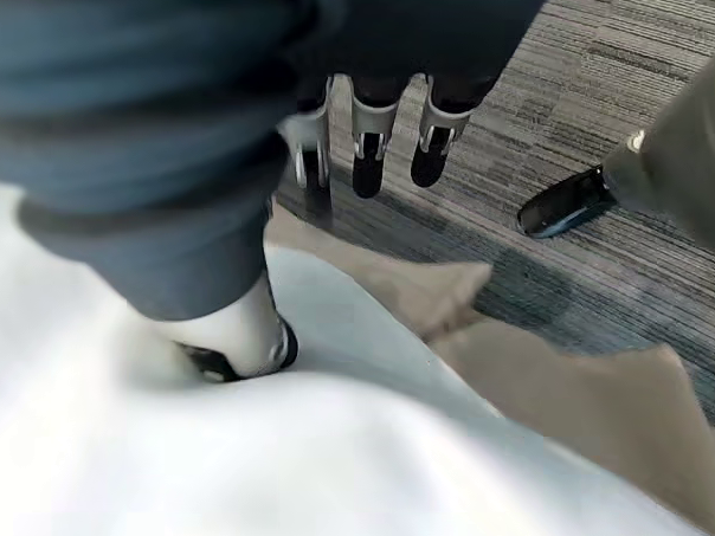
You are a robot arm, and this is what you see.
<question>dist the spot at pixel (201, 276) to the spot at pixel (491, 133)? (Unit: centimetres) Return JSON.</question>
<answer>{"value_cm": 63.4}</answer>
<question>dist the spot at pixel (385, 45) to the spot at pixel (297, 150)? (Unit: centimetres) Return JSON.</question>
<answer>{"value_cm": 9.1}</answer>
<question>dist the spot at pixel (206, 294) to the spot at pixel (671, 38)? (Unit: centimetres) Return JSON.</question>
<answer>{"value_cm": 74.9}</answer>
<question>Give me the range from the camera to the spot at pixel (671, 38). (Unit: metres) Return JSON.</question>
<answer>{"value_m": 0.531}</answer>
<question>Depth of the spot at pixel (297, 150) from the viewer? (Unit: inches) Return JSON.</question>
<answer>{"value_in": 5.9}</answer>
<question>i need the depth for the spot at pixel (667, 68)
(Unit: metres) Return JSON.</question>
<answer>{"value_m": 0.531}</answer>
